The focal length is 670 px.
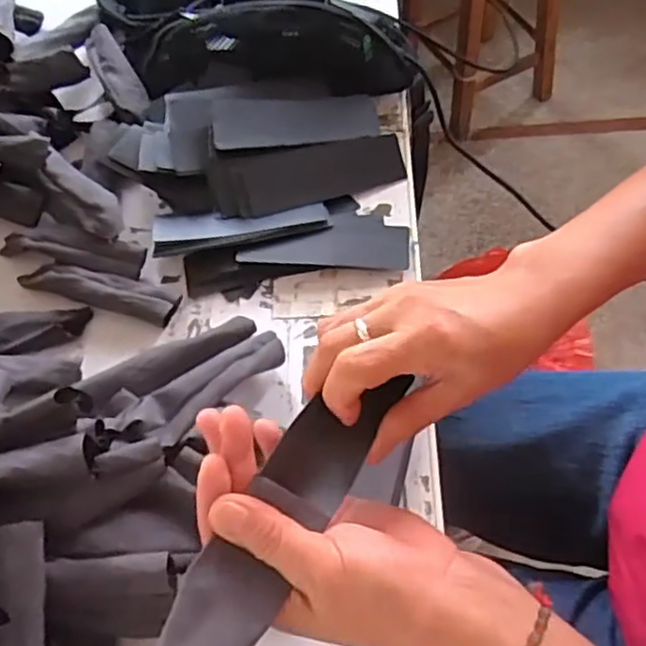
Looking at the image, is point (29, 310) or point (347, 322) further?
point (29, 310)

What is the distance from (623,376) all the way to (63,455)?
0.458 metres

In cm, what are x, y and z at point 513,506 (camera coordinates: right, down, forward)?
(17.0, 16.0, 60.2)

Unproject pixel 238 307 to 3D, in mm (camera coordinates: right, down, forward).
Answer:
(-70, -16, 587)

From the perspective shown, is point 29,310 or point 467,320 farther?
point 29,310

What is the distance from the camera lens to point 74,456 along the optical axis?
0.440 metres

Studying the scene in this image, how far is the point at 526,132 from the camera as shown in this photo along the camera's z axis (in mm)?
1592

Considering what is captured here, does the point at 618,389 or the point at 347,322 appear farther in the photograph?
the point at 618,389

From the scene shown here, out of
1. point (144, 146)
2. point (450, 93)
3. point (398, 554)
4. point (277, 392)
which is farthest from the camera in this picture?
point (450, 93)

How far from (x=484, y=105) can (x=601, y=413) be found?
1280 millimetres

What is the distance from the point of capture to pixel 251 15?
2.063 ft

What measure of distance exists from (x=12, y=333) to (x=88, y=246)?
0.094 m

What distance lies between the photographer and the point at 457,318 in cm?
33.5

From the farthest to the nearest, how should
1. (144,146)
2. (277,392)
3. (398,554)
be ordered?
(144,146) → (277,392) → (398,554)

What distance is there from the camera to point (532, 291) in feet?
1.168

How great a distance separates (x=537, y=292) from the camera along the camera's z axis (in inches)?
14.01

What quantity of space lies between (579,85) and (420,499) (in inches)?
59.47

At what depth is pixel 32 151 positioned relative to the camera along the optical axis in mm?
605

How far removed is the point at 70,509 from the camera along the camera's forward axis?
0.453m

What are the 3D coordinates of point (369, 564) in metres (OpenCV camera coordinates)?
(0.023, 0.108, 0.317)

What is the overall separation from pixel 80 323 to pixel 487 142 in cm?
125.3

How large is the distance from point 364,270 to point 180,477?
0.227 meters

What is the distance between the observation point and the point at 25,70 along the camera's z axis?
663 mm
